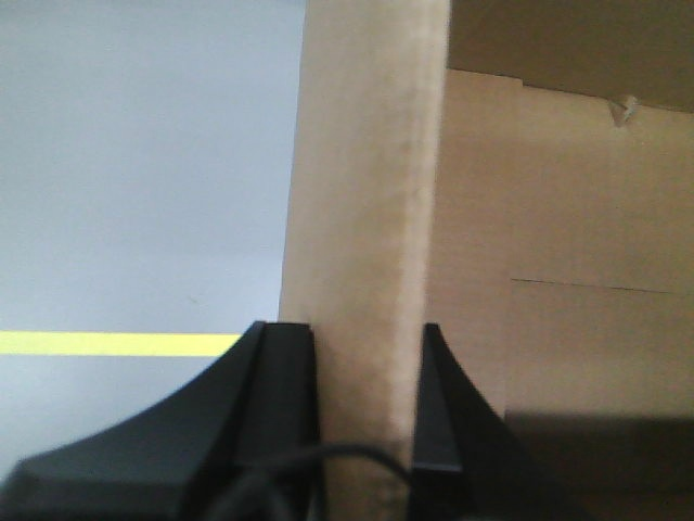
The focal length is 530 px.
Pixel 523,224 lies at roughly 35 cm from the camera.
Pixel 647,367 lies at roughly 35 cm from the camera.
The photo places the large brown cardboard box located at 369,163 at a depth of 8 cm.
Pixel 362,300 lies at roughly 8 cm from the camera.
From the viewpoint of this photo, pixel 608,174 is 37 cm away.
